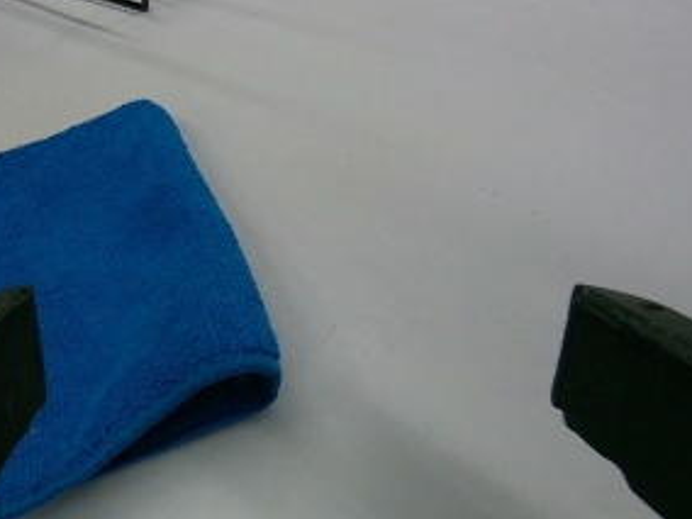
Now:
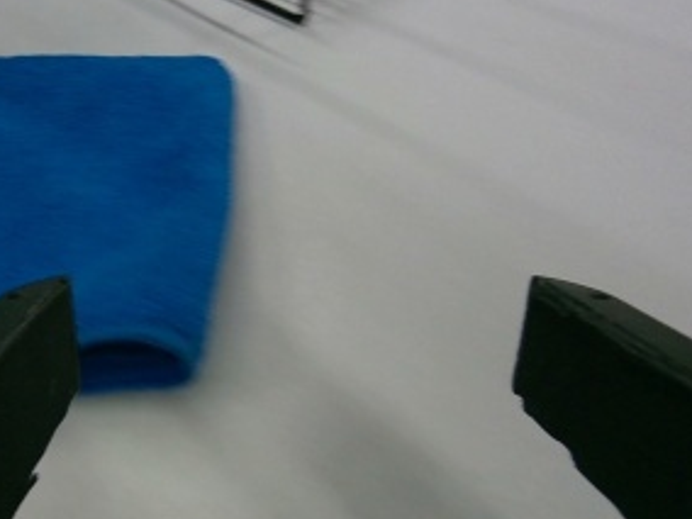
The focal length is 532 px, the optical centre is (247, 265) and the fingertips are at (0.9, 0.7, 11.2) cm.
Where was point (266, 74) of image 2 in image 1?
[136, 60]
